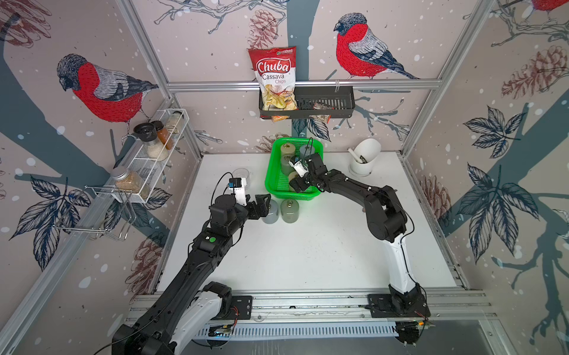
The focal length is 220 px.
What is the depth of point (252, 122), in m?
1.126
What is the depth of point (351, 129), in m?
1.181
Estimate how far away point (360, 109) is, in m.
1.092
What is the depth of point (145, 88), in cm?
84.4
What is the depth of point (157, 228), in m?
0.900
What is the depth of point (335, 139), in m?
1.225
